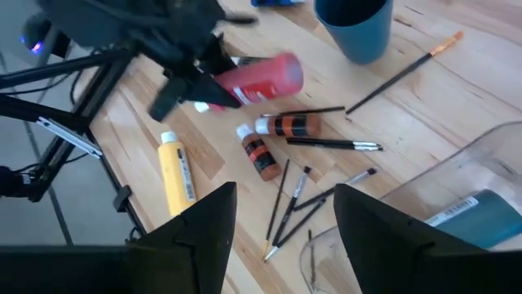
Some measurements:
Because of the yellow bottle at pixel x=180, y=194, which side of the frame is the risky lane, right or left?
left
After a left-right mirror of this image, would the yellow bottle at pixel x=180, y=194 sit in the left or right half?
right
